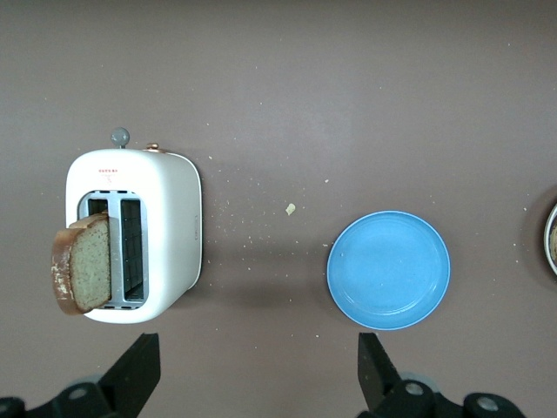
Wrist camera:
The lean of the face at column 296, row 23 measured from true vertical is 90°.
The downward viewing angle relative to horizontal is 84°.
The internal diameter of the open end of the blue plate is 18.3 cm.
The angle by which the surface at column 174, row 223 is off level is 87°.
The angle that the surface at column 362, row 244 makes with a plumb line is 88°.
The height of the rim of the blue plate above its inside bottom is 1.6 cm.
